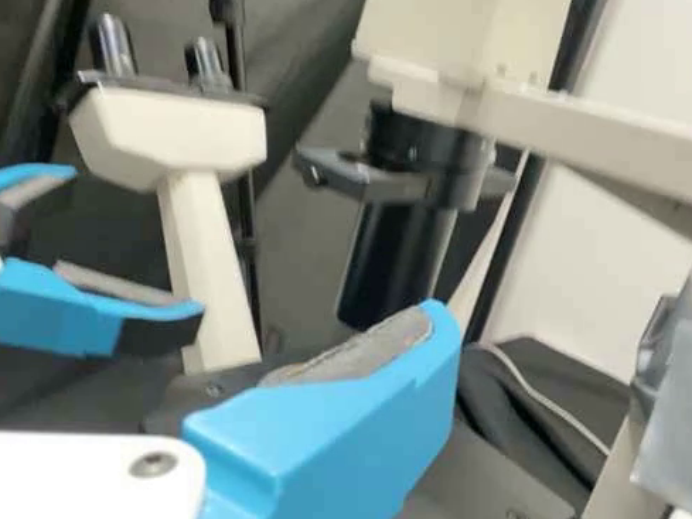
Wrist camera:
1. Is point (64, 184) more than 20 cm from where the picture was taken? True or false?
true
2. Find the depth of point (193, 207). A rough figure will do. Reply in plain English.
Around 41 cm.
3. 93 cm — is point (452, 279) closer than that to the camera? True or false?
false
